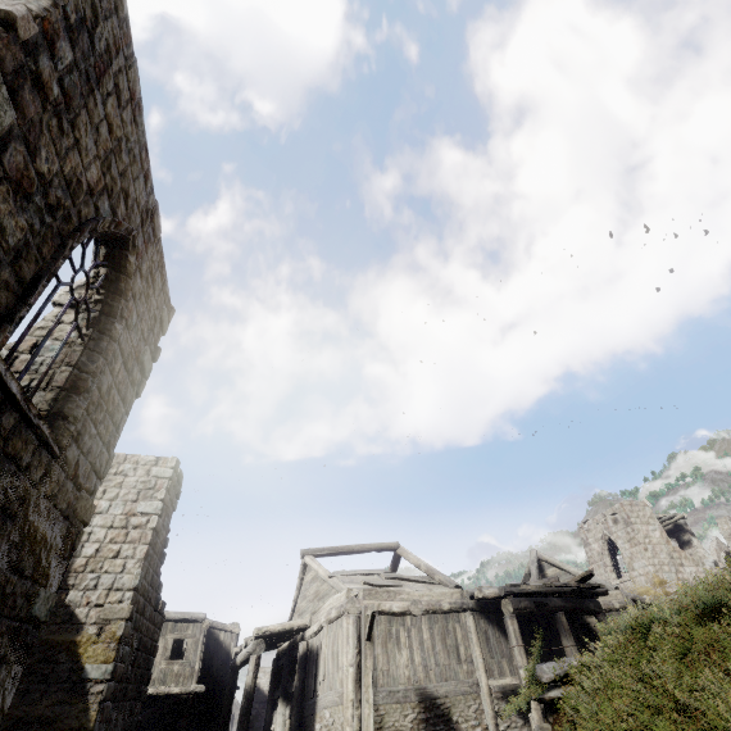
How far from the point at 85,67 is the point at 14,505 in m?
4.92

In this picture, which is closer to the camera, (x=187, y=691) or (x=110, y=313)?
(x=110, y=313)

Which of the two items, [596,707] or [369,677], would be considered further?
[369,677]

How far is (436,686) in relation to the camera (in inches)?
539

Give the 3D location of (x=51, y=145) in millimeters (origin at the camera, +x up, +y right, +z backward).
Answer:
(2253, -3198, -4276)

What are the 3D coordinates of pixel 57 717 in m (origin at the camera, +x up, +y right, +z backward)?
(-8.47, -7.41, -10.17)

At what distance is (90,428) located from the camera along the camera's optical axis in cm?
629

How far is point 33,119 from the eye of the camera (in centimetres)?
395

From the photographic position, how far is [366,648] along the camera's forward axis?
478 inches

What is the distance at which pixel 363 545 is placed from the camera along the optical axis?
2059cm

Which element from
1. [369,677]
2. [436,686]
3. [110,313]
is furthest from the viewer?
[436,686]

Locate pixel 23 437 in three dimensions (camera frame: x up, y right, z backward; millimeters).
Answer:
(-794, -3758, -4643)

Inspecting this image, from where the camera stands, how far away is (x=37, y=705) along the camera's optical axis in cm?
1022

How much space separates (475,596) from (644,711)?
1443cm

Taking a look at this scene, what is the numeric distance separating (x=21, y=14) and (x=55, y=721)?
13995 mm

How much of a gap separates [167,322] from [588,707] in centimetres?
931

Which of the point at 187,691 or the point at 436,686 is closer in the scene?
the point at 436,686

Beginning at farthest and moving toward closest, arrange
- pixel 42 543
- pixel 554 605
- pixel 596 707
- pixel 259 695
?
pixel 259 695 → pixel 554 605 → pixel 42 543 → pixel 596 707

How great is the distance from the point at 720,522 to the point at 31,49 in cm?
4279

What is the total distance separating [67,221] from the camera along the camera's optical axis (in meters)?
4.78

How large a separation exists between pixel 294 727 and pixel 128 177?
18.6 metres

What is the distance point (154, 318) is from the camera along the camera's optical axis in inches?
331

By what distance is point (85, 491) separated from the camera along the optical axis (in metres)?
6.38
